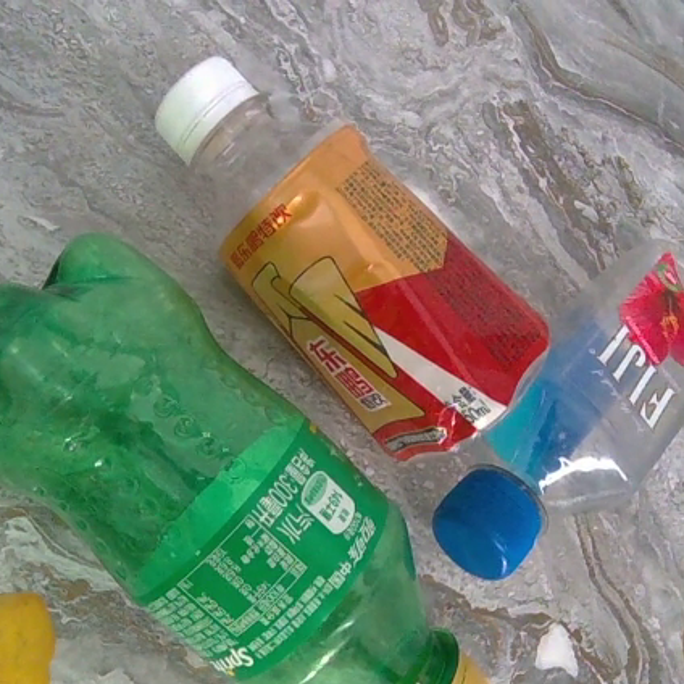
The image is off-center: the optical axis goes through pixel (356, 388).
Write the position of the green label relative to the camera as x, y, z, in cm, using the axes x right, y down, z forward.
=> (-1.5, 3.7, 13.7)
